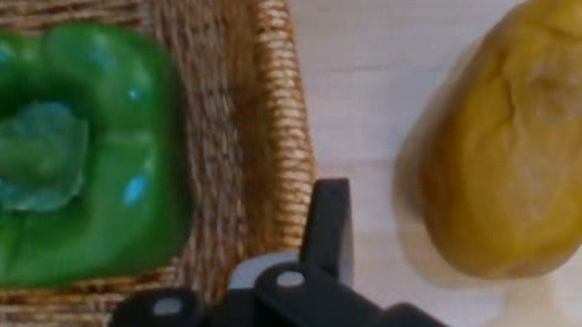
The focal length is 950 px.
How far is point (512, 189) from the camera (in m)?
0.263
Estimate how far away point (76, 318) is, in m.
0.293
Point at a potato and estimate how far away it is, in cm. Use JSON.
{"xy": [529, 150], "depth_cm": 26.5}
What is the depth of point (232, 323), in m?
0.125
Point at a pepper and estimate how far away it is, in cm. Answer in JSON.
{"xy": [40, 143], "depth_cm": 23.8}
